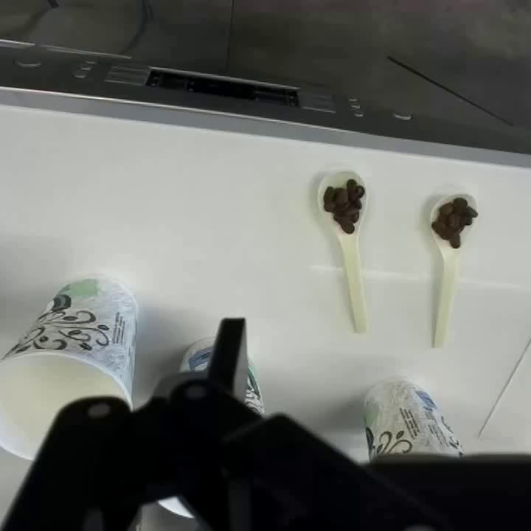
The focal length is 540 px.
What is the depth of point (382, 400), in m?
0.442
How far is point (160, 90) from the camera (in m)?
0.396
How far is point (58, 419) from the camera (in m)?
0.105
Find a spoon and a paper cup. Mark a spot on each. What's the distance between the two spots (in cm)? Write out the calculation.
Spoon: at (333, 179), depth ≈ 37.8 cm
Paper cup: at (68, 363), depth ≈ 32.2 cm
Gap across the image ≈ 20.1 cm
Depth gap = 37.8 − 32.2 = 5.6 cm
Straight-line distance = √(gap across the image² + depth gap²) = √(20.1² + 5.6²) = 20.9 cm
